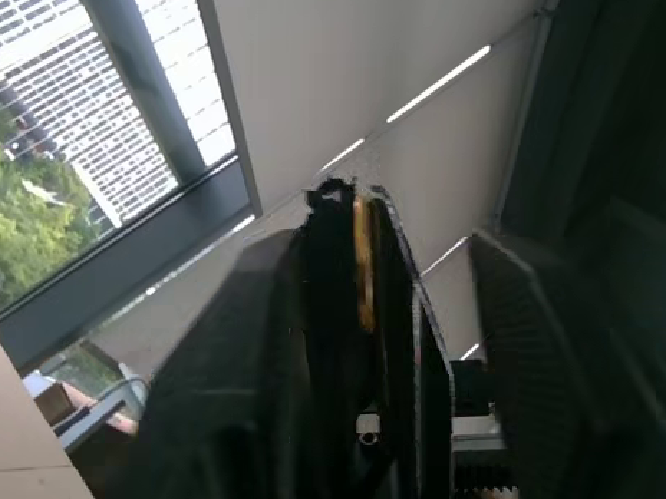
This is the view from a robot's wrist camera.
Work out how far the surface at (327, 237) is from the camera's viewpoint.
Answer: 11.1 centimeters
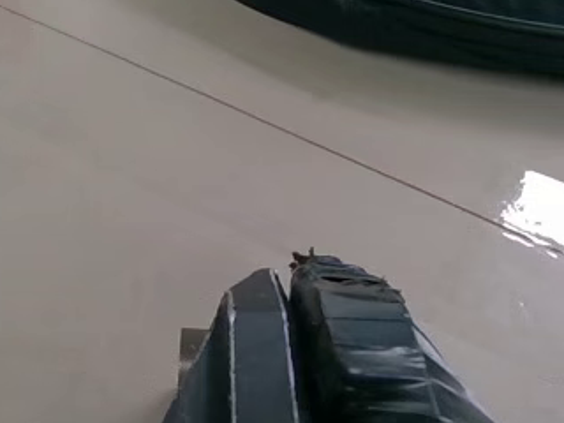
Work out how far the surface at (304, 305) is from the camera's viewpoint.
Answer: 8.2 centimeters
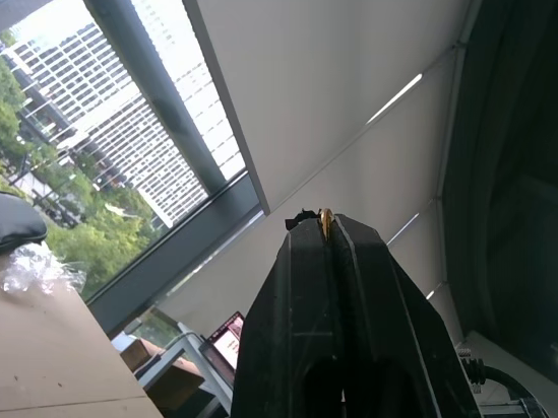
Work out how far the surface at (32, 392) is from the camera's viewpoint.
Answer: 37.0 centimeters
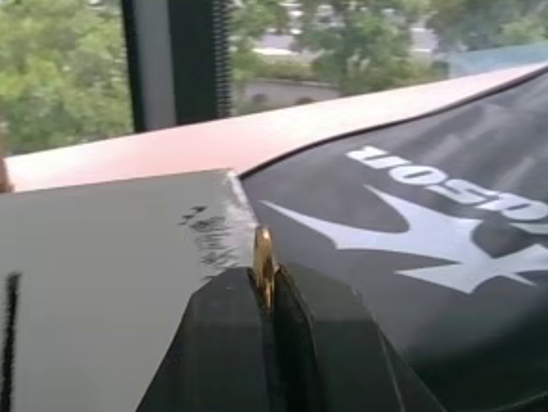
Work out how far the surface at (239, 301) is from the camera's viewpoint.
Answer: 8.4 centimeters
